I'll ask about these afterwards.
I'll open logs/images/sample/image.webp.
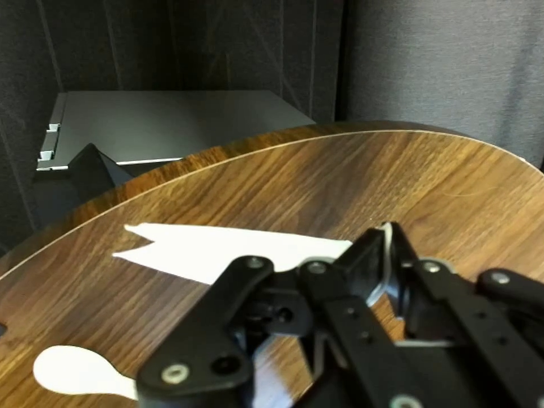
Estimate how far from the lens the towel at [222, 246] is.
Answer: 273 millimetres
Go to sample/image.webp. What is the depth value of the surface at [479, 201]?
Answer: 342 millimetres
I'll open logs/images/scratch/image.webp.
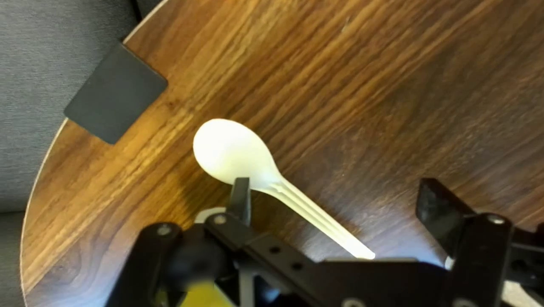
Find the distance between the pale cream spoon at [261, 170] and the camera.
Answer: 178 millimetres
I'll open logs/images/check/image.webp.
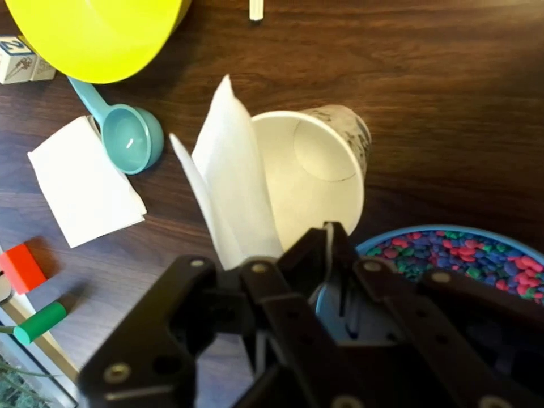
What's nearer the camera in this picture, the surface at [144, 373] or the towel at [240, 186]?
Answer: The surface at [144, 373]
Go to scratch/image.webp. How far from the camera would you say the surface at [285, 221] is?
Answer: 206 millimetres
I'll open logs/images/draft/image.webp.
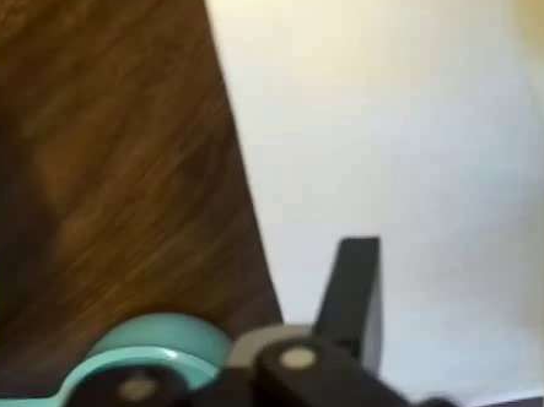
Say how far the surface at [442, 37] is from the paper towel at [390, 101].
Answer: 15 millimetres
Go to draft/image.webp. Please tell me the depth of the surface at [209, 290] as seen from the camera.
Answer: 335 millimetres
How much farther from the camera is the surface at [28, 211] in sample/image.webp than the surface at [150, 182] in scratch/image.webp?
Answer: 1033 millimetres
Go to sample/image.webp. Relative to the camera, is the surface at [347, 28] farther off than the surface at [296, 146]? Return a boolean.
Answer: True
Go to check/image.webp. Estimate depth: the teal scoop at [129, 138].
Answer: 381 millimetres
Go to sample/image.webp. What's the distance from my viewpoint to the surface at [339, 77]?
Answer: 1282 millimetres
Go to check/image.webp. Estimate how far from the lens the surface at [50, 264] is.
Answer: 530 millimetres
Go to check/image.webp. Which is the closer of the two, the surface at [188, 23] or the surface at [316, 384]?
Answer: The surface at [316, 384]
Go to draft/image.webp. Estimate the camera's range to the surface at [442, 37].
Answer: 157 millimetres
